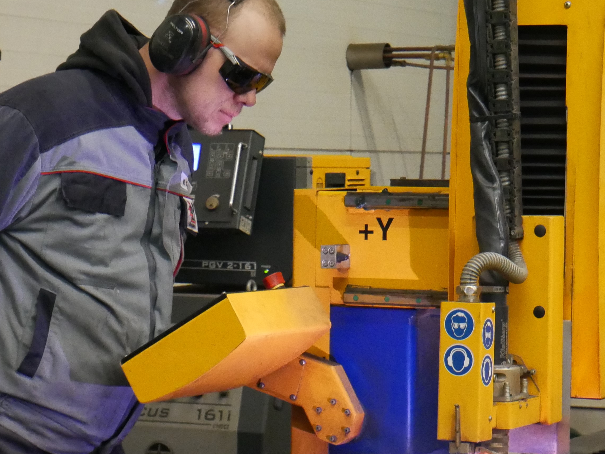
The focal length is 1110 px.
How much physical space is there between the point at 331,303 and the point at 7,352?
1097 mm

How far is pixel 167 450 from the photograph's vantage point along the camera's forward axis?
292 cm

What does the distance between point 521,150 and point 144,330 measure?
0.89m

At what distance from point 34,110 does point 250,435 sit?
130cm

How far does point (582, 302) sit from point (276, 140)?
3962mm

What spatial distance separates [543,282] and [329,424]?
24.4 inches

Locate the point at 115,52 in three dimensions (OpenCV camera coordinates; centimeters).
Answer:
(-32, -30, 189)

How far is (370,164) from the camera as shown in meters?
5.63

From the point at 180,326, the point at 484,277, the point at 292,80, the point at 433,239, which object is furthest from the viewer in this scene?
the point at 292,80

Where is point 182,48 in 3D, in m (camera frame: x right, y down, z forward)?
(-0.20, -0.30, 1.85)

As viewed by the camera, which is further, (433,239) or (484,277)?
(433,239)

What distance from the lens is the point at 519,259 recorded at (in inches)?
85.3

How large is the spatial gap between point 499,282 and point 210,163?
1138 mm

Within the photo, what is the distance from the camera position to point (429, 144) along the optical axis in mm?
7511

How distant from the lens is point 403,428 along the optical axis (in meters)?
2.59

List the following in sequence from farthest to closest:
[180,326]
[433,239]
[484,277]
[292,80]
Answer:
[292,80]
[433,239]
[484,277]
[180,326]

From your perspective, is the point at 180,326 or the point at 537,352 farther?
the point at 537,352

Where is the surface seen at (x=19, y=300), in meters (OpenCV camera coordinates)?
(-0.47, 0.12, 1.80)

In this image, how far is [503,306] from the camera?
216 centimetres

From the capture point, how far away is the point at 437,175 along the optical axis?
304 inches

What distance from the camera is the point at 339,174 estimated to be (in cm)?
362

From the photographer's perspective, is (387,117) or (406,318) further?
(387,117)

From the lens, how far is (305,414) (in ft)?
8.37
